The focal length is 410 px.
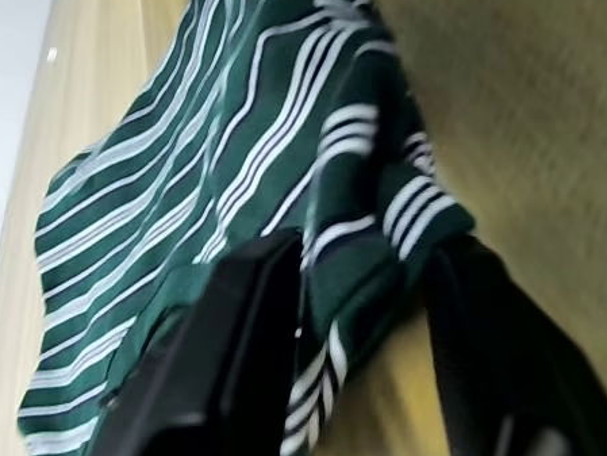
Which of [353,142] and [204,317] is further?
[353,142]

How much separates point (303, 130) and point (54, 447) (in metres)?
0.22

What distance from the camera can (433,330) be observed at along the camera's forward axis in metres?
0.08

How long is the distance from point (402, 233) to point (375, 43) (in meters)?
0.07

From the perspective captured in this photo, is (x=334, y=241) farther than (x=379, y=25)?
No

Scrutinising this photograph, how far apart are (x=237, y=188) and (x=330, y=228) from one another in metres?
0.07

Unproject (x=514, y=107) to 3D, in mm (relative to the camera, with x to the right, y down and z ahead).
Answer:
(53, -30, 99)

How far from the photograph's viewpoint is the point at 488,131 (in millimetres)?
101

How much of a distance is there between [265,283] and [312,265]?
23mm

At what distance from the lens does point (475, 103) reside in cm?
10.6

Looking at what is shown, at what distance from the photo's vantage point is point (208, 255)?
17.3 cm

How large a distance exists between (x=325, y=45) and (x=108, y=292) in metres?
0.18

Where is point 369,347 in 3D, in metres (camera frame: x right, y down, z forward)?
(0.017, 0.030, 0.102)

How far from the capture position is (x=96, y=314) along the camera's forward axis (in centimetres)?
23.6

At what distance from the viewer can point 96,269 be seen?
251 mm

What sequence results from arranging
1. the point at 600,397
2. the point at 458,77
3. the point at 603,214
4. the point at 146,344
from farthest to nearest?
the point at 146,344 → the point at 458,77 → the point at 603,214 → the point at 600,397

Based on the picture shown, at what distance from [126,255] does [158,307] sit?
0.186ft

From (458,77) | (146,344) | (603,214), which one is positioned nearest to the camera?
(603,214)

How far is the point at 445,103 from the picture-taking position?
113 mm

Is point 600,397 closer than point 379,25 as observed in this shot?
Yes

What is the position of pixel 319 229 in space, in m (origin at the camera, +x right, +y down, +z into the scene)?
(0.004, 0.000, 0.093)

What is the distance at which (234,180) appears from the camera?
0.503 feet

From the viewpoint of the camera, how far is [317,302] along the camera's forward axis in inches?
3.58
